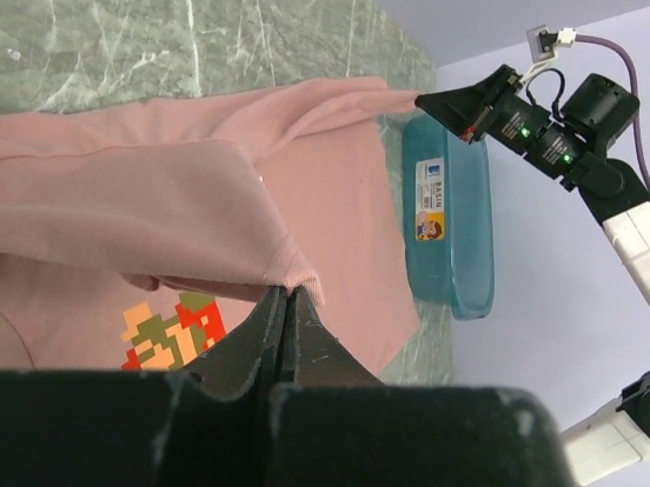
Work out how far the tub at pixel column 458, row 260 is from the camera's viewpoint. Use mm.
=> 715 millimeters
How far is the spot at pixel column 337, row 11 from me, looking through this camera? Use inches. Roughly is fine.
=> 24 inches
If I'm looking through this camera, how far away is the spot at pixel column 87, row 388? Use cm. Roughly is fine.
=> 3 centimeters
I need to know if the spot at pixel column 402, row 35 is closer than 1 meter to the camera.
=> yes
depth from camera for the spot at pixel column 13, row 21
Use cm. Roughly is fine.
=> 27 centimeters
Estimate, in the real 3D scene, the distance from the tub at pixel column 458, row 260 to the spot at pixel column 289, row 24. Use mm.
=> 419 millimeters
